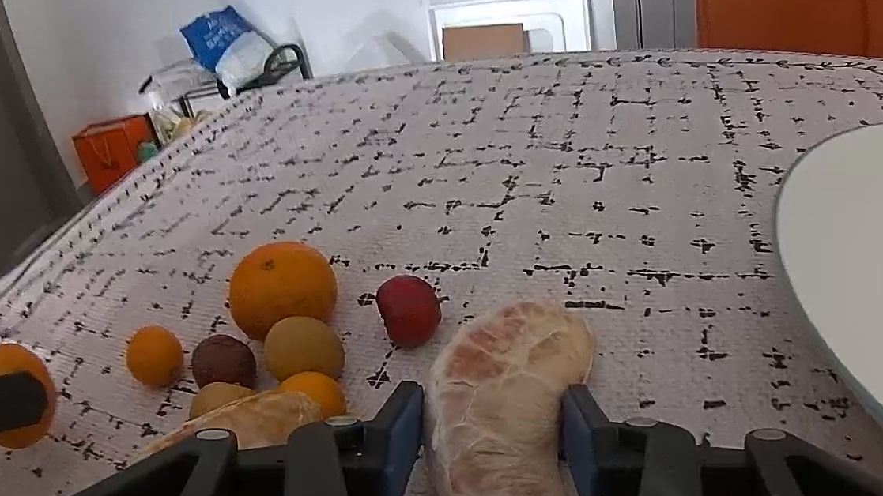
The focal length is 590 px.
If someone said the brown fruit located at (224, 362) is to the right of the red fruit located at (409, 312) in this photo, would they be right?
no

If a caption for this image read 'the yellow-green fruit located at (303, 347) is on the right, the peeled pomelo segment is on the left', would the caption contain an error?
yes

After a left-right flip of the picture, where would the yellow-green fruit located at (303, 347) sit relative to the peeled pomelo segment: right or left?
right

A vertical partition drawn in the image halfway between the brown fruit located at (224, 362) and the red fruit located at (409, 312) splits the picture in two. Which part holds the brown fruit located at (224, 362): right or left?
left

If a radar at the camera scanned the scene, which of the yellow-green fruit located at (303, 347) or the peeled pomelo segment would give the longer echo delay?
the yellow-green fruit

